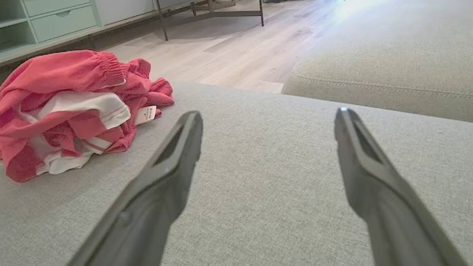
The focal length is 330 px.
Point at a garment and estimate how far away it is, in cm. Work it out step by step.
Position in the image: (68, 99)
Opposite edges: (62, 53), (89, 155)
Size in the image = sqrt((89 - 62)**2 + (155 - 53)**2) = 106 px
True size ~ 11.9 cm
Depth = focal length * true size / size in the image = 330 * 11.9 / 106 = 37.0 cm
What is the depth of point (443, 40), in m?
0.668
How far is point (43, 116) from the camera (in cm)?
34.1
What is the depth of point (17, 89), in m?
0.325
